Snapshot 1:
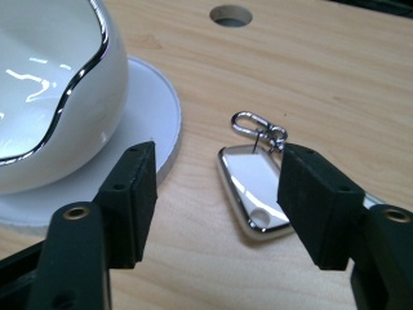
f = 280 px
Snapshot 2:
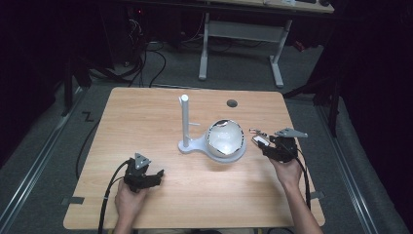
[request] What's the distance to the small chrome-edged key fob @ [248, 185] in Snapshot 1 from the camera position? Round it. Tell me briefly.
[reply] Roughly 18 cm from the viewpoint.
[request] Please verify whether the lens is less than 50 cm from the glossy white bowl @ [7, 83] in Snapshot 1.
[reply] yes
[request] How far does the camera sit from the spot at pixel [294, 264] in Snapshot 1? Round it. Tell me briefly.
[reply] Roughly 17 cm from the viewpoint.
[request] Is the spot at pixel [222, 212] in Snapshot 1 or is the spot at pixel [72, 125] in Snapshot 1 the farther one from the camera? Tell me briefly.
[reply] The spot at pixel [222, 212] in Snapshot 1 is the more distant one.
